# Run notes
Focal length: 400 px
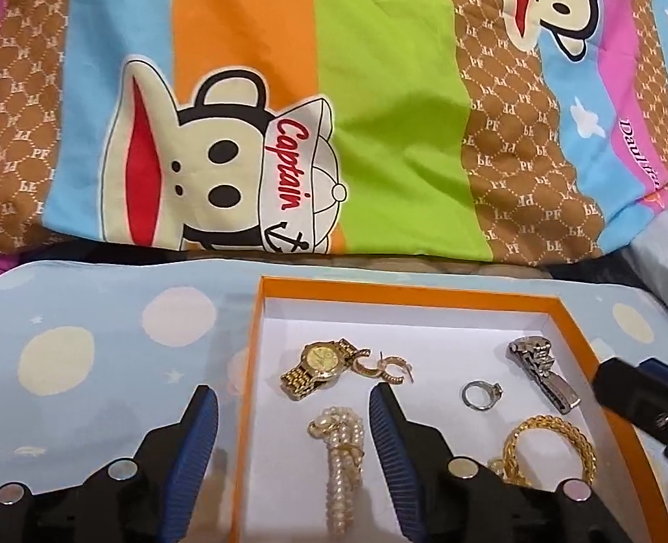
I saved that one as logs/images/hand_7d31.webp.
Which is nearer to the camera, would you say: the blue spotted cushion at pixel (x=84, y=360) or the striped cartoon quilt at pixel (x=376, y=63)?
The blue spotted cushion
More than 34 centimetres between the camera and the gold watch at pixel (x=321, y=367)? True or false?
False
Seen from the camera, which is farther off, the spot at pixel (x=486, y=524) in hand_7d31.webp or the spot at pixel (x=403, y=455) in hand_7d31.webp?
The spot at pixel (x=403, y=455) in hand_7d31.webp
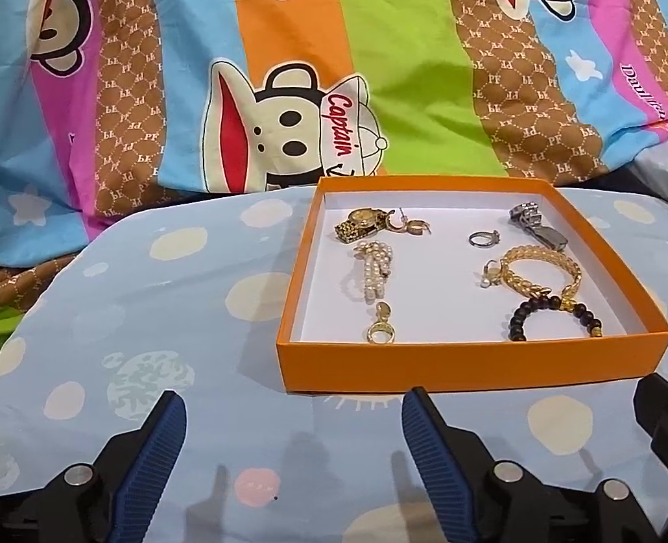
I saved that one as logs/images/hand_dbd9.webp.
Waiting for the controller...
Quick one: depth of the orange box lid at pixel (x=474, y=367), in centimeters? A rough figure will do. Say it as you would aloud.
Seventeen centimetres
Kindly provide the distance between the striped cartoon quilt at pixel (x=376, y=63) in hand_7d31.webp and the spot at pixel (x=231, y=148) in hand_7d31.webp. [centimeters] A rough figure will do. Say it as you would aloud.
Sixteen centimetres
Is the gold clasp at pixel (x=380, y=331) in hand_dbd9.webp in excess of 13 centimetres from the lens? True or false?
True
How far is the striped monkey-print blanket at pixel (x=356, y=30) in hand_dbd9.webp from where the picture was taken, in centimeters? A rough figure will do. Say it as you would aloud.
Forty-three centimetres
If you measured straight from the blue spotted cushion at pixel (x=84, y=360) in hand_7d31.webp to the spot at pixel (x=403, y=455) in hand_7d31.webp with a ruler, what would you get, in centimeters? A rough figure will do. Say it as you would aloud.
Nineteen centimetres
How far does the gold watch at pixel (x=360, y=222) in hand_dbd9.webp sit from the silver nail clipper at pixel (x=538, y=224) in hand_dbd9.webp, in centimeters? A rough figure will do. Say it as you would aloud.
Fifteen centimetres
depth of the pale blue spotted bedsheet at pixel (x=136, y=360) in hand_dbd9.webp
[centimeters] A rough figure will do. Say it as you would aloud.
Twenty-one centimetres
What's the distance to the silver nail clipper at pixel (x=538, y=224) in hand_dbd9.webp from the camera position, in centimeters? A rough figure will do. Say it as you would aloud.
Twenty-nine centimetres
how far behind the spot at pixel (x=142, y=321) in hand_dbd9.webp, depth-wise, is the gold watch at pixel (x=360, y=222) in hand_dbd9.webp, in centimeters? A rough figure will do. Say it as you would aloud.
Six centimetres
